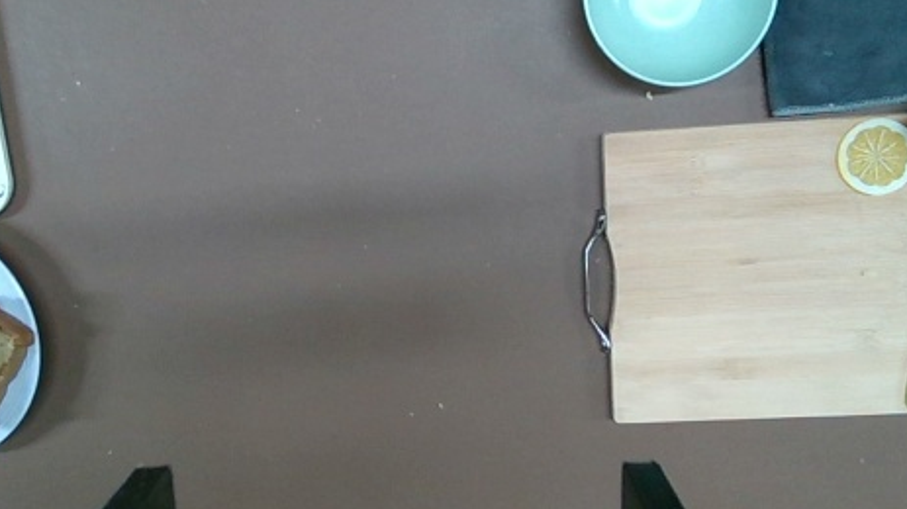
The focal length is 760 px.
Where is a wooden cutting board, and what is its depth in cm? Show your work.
Location: (770, 284)
Endpoints: (822, 119), (833, 414)
Apparent size = √((833 - 822)² + (414 - 119)²) = 295 px
Actual size ≈ 23.6 cm
Depth = focal length × actual size / apparent size = 760 × 23.6 / 295 = 60.8 cm
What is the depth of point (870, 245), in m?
0.579
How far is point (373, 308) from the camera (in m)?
0.627
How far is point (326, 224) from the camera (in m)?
0.619
